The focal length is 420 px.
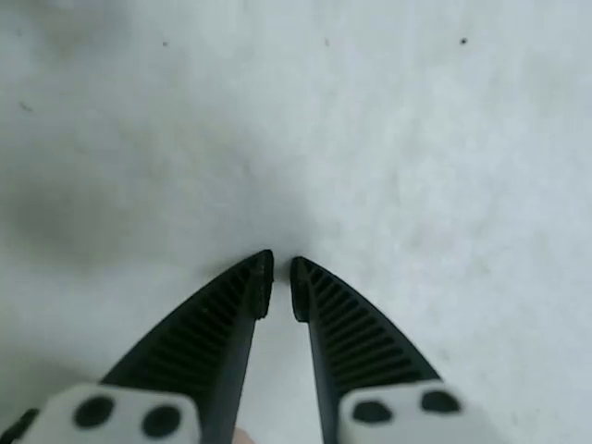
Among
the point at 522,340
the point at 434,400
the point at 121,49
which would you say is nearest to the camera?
the point at 434,400

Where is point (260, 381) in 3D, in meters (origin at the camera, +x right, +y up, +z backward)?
(-0.017, -0.063, -0.165)

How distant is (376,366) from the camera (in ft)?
0.29

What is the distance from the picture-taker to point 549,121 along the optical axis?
0.14 metres

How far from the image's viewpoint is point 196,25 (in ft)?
0.39

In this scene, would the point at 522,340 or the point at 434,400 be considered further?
the point at 522,340

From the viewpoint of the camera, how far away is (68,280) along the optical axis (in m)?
0.14

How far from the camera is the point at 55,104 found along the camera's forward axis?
0.12 m

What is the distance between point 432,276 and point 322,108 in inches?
2.95

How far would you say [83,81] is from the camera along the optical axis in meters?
0.12

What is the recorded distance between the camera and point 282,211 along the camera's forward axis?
14.1cm

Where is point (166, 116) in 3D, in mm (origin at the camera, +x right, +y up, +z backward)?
(-42, 32, -127)

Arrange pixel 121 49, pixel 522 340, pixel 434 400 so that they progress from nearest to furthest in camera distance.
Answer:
pixel 434 400, pixel 121 49, pixel 522 340

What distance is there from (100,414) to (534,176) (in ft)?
0.47

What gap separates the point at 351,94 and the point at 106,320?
0.12 meters

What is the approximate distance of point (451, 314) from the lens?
16.4 cm

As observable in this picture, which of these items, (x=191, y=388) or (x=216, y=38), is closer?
(x=191, y=388)

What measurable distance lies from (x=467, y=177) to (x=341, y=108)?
50 mm

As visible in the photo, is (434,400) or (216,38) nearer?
(434,400)

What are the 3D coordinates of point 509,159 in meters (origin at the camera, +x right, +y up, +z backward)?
(0.069, 0.021, -0.142)

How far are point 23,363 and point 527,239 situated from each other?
19.2 centimetres

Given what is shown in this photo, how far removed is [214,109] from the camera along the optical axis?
5.01 inches
